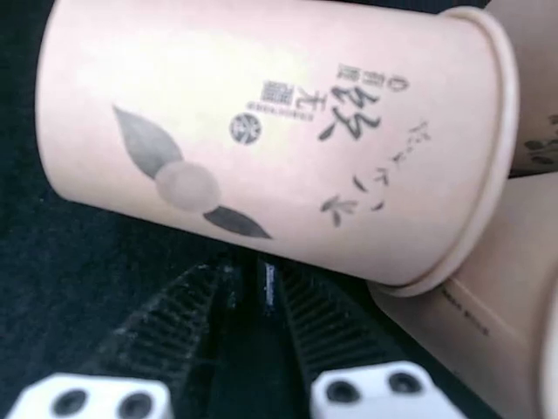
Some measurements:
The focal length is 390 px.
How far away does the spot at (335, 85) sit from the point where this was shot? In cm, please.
8.3
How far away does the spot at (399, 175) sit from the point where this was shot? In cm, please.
8.6
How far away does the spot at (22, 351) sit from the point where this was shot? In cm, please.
12.6
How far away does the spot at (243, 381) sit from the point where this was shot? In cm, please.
13.7
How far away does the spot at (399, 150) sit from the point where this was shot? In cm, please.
8.5
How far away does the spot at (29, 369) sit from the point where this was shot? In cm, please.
12.6
